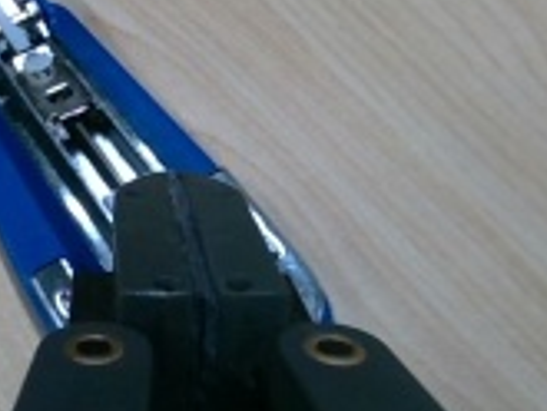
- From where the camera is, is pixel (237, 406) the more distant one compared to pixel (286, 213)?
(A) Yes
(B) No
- B
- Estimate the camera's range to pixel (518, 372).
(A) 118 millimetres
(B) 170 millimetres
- B
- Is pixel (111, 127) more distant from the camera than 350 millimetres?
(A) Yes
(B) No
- B
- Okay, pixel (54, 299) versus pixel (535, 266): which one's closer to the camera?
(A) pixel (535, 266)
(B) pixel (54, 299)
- B
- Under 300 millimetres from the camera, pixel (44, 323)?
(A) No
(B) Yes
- B
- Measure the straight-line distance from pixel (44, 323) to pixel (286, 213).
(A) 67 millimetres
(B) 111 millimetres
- A
